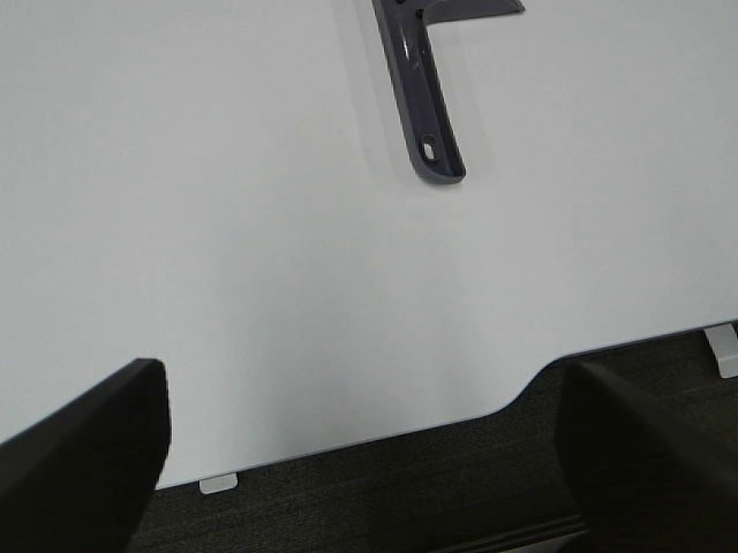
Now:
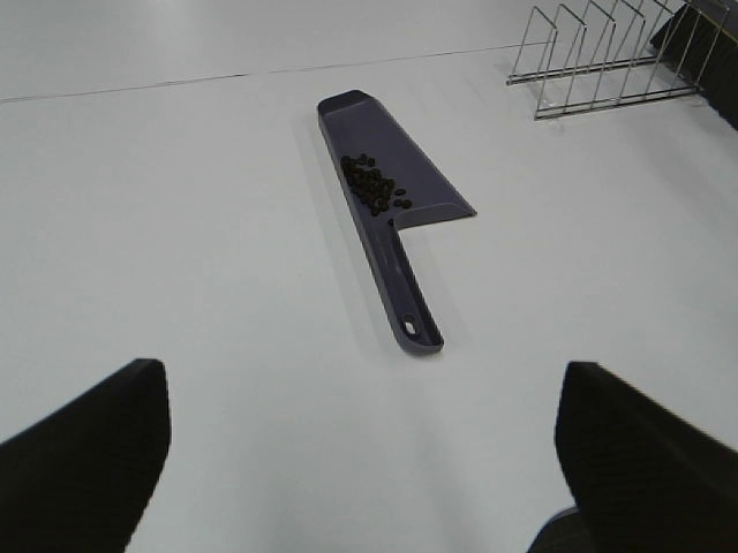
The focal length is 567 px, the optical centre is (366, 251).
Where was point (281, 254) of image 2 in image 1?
[284, 44]
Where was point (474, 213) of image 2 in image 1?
[522, 9]
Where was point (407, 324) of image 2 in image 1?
[426, 146]
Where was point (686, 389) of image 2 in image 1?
[724, 243]
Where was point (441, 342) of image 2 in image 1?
[462, 173]
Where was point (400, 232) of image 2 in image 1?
[429, 28]
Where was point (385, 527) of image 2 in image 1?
[383, 359]
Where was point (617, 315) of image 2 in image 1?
[667, 152]
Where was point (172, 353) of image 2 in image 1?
[157, 157]
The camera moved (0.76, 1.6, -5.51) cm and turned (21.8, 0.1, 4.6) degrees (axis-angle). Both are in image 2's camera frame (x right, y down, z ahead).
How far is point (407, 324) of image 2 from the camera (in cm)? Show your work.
Same point in image 1: (426, 146)
Lens distortion: small
With the camera's turn undone = (426, 146) rotated by (-21.8, -0.1, -4.6) degrees = (425, 360)
Parallax in y = 360 - 324 = 36 px
Pixels from centre = 360 - 251 = 109 px
Depth = (focal length * move down - pixels from centre * move ahead) / parallax = (567 * 1.6 - 109 * (-5.51)) / 36 = (907.2 - (-600.59)) / 36 = 1507.79 / 36 = 41.9 cm
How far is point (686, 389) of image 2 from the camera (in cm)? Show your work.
Same point in image 1: (724, 243)
Lens distortion: small
With the camera's turn undone = (724, 243) rotated by (-21.8, -0.1, -4.6) degrees = (751, 436)
Parallax in x = 751 - 686 = 65 px
Pixels from centre = 751 - 366 = 385 px
Depth = (focal length * move right - pixels from centre * move ahead) / parallax = (567 * 0.76 - 385 * (-5.51)) / 65 = (430.92 - (-2121.35)) / 65 = 2552.27 / 65 = 39.3 cm
